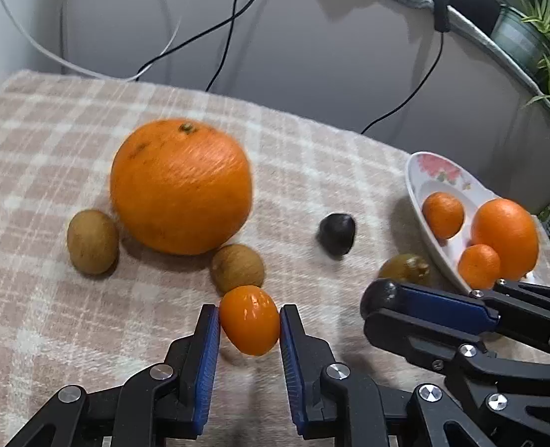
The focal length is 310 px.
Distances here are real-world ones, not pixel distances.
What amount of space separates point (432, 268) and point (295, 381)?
0.181 metres

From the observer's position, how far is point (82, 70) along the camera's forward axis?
33.4 cm

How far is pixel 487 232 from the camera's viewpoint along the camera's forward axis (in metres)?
0.218

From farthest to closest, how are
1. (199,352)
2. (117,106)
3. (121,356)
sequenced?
(117,106) > (121,356) > (199,352)

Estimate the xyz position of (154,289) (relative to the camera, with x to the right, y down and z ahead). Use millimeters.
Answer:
(-58, 32, 137)

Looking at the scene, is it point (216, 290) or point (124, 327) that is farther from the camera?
point (216, 290)

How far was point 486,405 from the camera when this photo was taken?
6.7cm

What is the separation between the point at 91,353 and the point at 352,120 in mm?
471

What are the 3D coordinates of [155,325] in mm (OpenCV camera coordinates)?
(-54, 46, 126)

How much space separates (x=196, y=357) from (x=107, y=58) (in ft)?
1.411

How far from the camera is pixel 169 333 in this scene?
12.6 cm

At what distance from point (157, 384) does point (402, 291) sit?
0.380 ft

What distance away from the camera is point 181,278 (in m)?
0.147

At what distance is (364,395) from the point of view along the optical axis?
0.068 m

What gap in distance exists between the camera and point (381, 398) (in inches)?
2.74

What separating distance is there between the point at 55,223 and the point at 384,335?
0.174 m

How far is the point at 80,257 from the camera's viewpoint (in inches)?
4.56

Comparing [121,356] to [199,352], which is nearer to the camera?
[199,352]

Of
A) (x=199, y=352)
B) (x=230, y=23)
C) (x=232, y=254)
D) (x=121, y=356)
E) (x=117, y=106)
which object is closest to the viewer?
(x=199, y=352)

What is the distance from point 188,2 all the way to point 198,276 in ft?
1.146

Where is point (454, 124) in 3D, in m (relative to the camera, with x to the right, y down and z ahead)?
(0.331, -0.182, 0.470)

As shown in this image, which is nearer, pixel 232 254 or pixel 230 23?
pixel 232 254

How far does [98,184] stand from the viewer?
0.160 m
